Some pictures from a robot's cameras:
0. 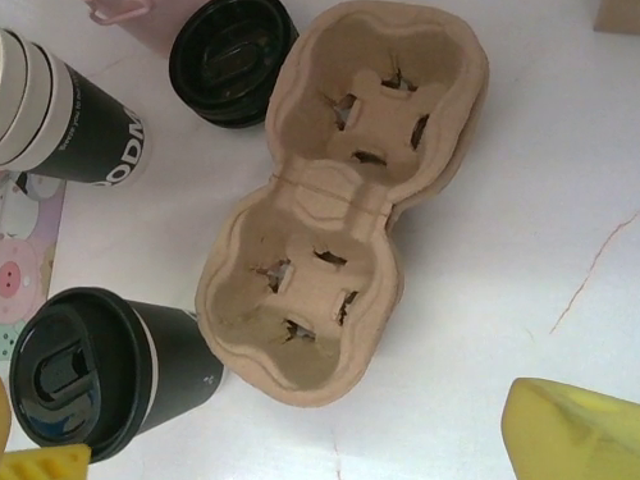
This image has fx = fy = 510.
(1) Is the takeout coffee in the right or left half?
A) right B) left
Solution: B
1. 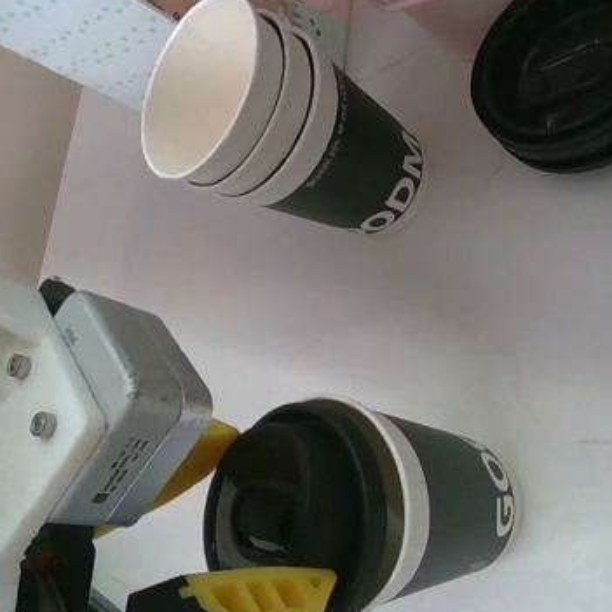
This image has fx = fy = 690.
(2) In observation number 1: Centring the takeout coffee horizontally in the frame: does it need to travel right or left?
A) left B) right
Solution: A
